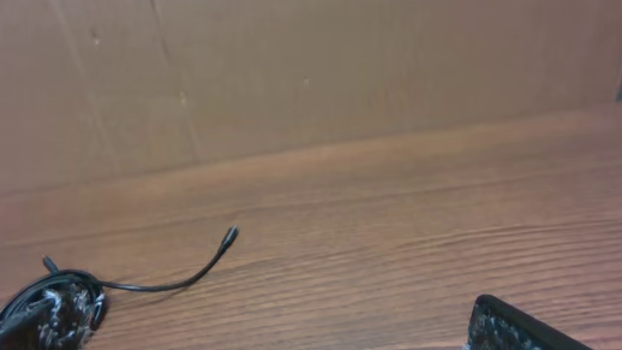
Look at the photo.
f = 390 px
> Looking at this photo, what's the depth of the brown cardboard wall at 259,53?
564 millimetres
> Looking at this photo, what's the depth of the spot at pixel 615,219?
405 millimetres
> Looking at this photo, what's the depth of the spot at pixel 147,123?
606 millimetres
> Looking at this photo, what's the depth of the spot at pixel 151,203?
549 millimetres
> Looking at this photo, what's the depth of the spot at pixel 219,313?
363 millimetres
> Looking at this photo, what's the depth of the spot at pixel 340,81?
592 millimetres
